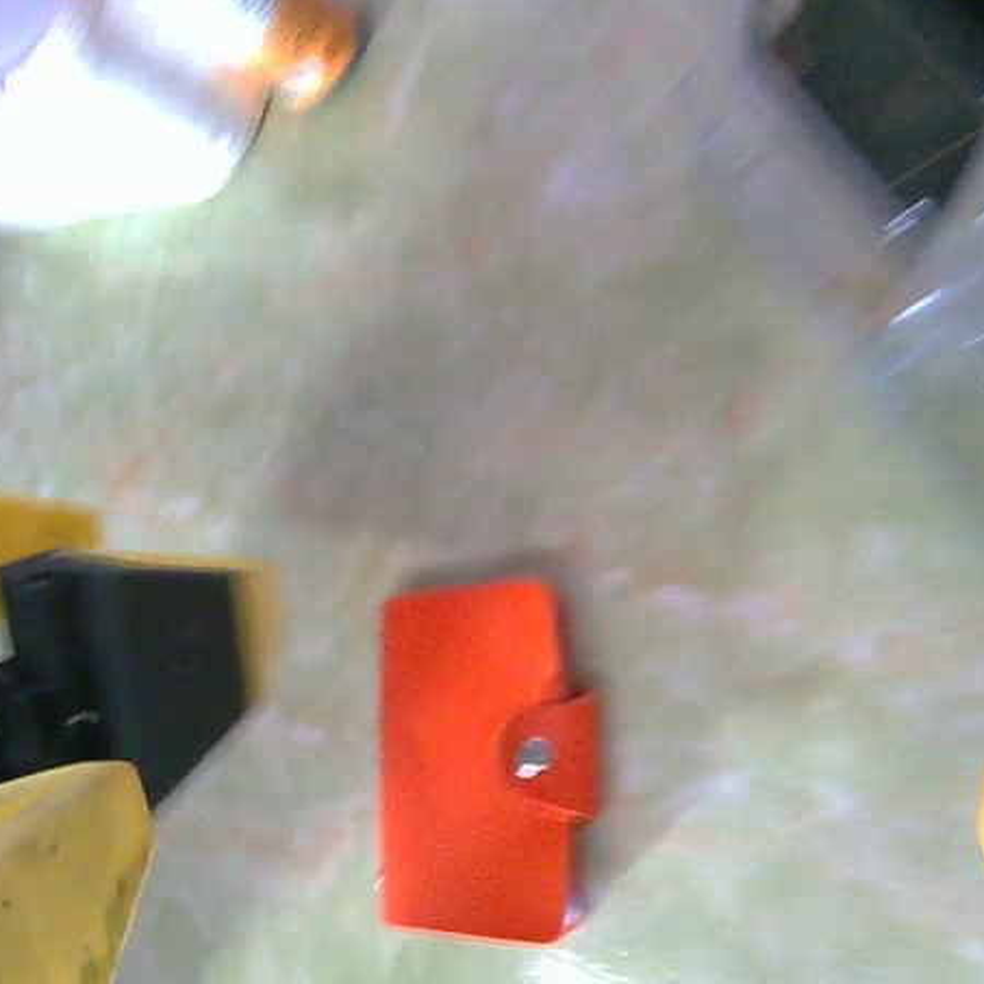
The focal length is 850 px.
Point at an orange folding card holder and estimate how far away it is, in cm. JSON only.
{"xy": [489, 739], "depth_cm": 25.4}
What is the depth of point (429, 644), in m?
0.27
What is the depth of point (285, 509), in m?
0.34
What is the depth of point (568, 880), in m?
0.23
